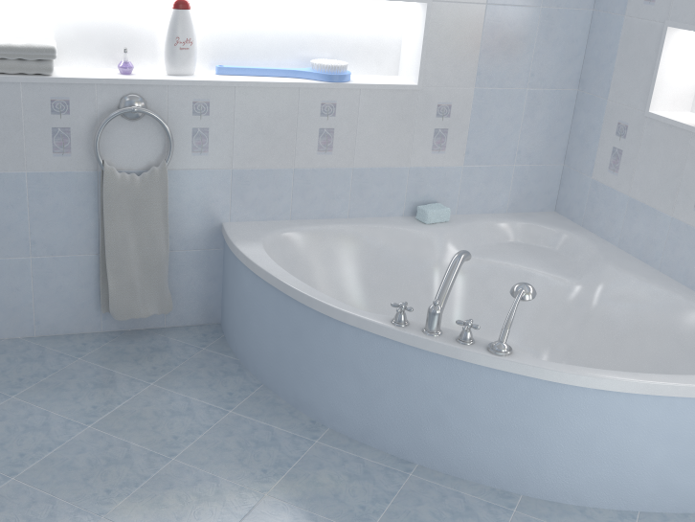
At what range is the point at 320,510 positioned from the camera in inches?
96.7

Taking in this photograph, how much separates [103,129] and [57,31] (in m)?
0.40

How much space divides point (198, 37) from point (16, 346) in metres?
1.37

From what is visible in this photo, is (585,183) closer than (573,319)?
No

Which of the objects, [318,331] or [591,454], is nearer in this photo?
[591,454]

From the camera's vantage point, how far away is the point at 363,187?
3531mm

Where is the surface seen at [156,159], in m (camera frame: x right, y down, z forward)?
(-0.72, -0.38, 3.18)

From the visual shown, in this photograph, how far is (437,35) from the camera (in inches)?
134

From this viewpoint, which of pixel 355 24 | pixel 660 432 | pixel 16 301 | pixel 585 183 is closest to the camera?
pixel 660 432

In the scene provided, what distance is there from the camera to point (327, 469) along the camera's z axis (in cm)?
265

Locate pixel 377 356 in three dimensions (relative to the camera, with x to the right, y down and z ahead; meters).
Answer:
(0.09, 0.30, 2.68)

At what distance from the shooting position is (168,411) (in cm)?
287

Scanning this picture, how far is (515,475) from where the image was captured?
2.61 m

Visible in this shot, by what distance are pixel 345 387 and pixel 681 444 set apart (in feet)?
3.38

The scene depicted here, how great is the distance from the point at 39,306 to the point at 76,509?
43.7 inches

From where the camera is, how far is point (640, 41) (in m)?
3.34

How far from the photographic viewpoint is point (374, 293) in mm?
3504

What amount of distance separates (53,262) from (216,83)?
92 centimetres

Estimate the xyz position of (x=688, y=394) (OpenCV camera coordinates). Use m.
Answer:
(0.97, 0.38, 2.45)

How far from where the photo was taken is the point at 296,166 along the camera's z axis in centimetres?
339

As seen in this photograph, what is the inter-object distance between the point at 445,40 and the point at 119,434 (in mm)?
1958

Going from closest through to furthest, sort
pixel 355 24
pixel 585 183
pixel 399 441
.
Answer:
pixel 399 441, pixel 355 24, pixel 585 183
